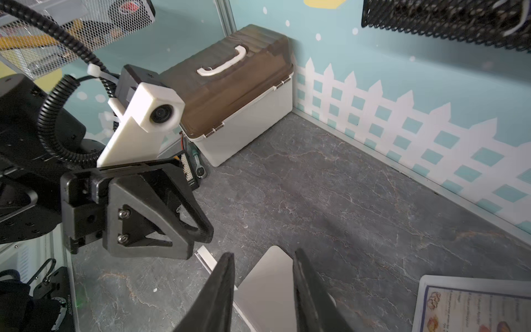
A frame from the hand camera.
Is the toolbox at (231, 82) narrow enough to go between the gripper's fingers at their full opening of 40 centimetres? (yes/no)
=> yes
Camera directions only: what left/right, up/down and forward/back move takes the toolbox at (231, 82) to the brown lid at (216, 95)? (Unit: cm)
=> left by 3.1 centimetres, then down by 3.0 centimetres, then back by 0.9 centimetres
